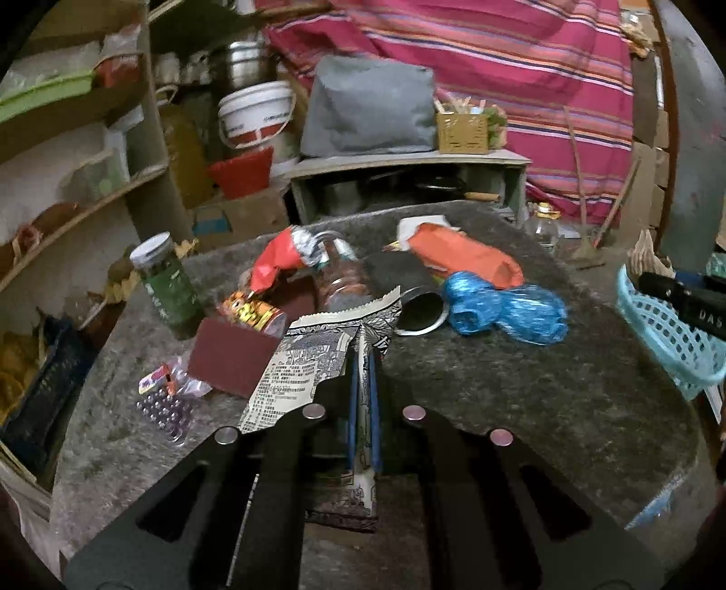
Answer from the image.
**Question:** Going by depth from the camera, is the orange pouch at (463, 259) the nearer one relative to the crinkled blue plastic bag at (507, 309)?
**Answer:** no

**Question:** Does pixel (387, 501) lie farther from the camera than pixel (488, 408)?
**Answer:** no

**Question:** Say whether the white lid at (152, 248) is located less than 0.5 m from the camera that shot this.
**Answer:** yes

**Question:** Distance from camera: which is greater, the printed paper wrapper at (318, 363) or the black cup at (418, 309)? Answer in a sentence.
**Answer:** My answer is the black cup.

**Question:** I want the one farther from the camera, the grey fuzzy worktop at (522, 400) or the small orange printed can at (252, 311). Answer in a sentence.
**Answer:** My answer is the small orange printed can.

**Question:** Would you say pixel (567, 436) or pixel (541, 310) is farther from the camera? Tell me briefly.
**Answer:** Farther: pixel (541, 310)

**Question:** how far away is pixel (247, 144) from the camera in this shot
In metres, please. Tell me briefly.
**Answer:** Maybe 0.863 m.

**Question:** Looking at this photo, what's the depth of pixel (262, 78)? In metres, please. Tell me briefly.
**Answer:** Around 0.782 m.

